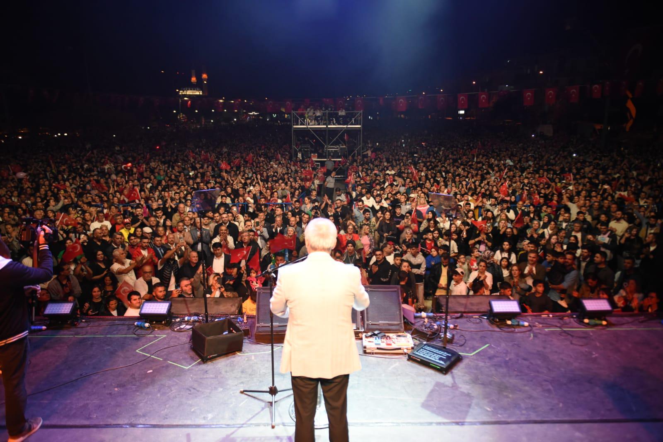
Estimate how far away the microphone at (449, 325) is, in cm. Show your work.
Edge pixels: (435, 323), (458, 326)
Actual size across the view ~ 25.1 cm
Size in the image = sqrt((458 - 435)**2 + (326 - 323)**2) = 23 px
Focal length ~ 370 px
Distance = focal length * actual size / size in the image = 370 * 25.1 / 23 = 403.8 cm
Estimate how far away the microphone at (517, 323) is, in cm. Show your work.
Edge pixels: (505, 322), (528, 323)
Actual size across the view ~ 24.6 cm
Size in the image = sqrt((528 - 505)**2 + (323 - 322)**2) = 23 px
Distance = focal length * actual size / size in the image = 370 * 24.6 / 23 = 395.7 cm
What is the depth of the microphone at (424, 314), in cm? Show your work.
Edge pixels: (414, 314), (436, 315)
Actual size across the view ~ 24.2 cm
Size in the image = sqrt((436 - 414)**2 + (315 - 314)**2) = 22 px
Distance = focal length * actual size / size in the image = 370 * 24.2 / 22 = 407.0 cm
